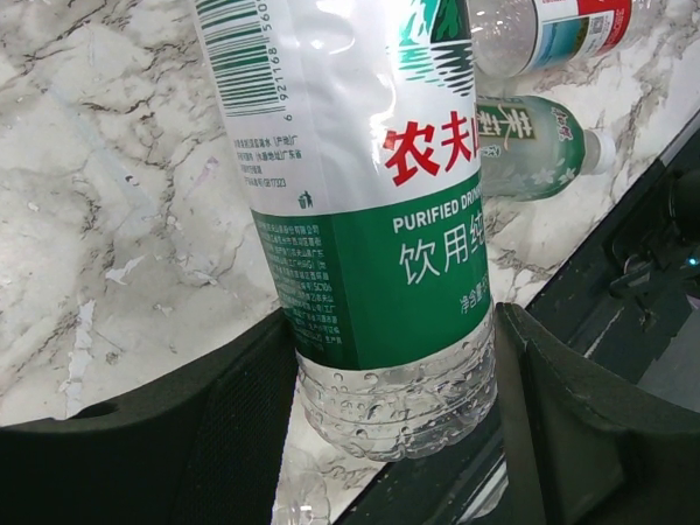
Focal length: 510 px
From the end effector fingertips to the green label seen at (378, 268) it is 4 cm.
